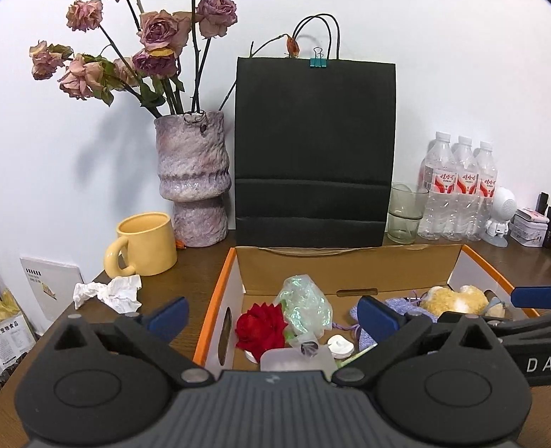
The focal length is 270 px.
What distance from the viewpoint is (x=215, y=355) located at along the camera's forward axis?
0.19m

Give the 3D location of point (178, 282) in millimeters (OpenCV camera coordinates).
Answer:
(-147, 88, 373)

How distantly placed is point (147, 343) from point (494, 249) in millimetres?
659

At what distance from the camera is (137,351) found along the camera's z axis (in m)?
0.07

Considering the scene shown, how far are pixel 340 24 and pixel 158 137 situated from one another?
1.345 ft

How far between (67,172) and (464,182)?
38.53 inches

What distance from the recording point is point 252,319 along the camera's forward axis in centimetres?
23.9

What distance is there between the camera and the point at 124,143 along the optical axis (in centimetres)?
52.8

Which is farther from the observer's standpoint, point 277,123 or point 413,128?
point 413,128

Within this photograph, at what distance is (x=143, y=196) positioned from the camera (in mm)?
572

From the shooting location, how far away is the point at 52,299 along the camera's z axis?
74.9 centimetres

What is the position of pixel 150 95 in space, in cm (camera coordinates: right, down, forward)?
(-20.6, -21.5, 36.8)

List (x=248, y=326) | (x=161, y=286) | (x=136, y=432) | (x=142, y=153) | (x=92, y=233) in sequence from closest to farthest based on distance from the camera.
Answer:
(x=136, y=432) < (x=248, y=326) < (x=161, y=286) < (x=142, y=153) < (x=92, y=233)

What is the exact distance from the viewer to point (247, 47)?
1.431 feet

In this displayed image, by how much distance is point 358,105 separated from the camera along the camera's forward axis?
366 mm

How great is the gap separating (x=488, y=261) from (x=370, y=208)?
11.48 inches

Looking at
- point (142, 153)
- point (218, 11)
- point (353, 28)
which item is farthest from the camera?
point (142, 153)

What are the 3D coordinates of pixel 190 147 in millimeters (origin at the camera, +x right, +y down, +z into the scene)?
(-135, -124, 398)

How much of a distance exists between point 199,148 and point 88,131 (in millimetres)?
387

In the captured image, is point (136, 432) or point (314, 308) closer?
point (136, 432)

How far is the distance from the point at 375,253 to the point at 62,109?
2.658 ft

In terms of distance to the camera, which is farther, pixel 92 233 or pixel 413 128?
pixel 92 233

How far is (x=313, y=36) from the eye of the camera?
420 mm
